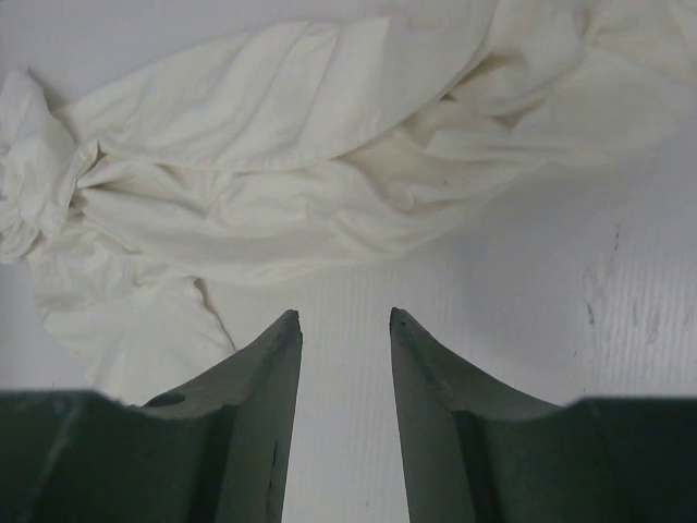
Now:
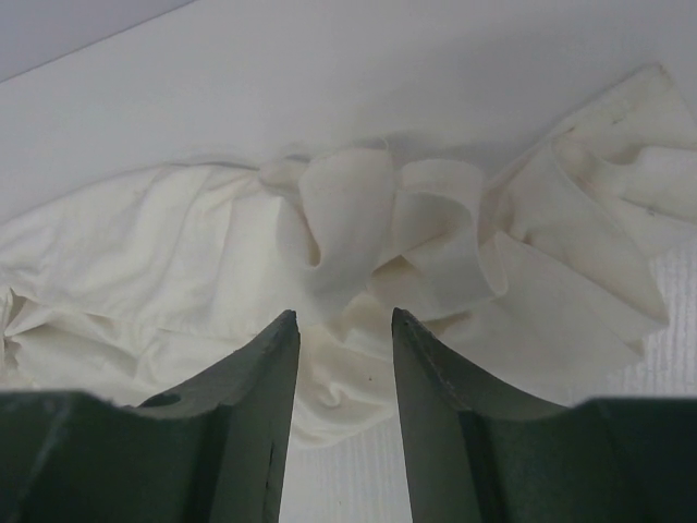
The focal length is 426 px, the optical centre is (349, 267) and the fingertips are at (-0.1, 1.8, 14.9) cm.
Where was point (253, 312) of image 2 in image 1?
[341, 134]
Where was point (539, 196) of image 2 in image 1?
out of view
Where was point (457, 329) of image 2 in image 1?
[531, 117]
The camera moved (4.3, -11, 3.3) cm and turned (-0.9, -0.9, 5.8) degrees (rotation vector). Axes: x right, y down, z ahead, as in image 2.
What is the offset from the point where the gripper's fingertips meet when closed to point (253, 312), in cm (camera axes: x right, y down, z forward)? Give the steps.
Match in image 1: (341, 134)
Lens distortion: small
Without the rotation = (341, 134) rotated by (0.9, 0.9, -5.8) degrees = (334, 128)
Shift in y = 128 - 312 = -184 px
Pixels from centre = 128 - 267 = -139 px
Depth = (focal length · move down - pixels from centre · move ahead) / shift = (426 · (-11) - (-139) · 3.3) / (-184) = (-4686 - (-458.7)) / (-184) = -4227.3 / (-184) = 23.0 cm
Right of the camera = (x - centre x) · depth / focal length = (253 - 349) · 23.0 / 426 = -5.2 cm
Down from the camera = (y - centre y) · depth / focal length = (312 - 267) · 23.0 / 426 = 2.4 cm
Offset = (right, down, depth) - fingertips = (-5.2, 2.4, 23.0) - (-0.1, 1.8, 14.9) = (-5.1, 0.6, 8.1) cm
Between the fingers? no
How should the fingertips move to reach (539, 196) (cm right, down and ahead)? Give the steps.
Match in image 1: out of view, so can't triangulate
Depth ≈ 15.3 cm
Right of the camera = (x - centre x) · depth / focal length = (539 - 349) · 15.3 / 426 = 6.8 cm
Down from the camera = (y - centre y) · depth / focal length = (196 - 267) · 15.3 / 426 = -2.5 cm
Offset = (right, down, depth) - fingertips = (6.8, -2.5, 15.3) - (-0.1, 1.8, 14.9) = (6.9, -4.3, 0.4) cm
Between the fingers? no
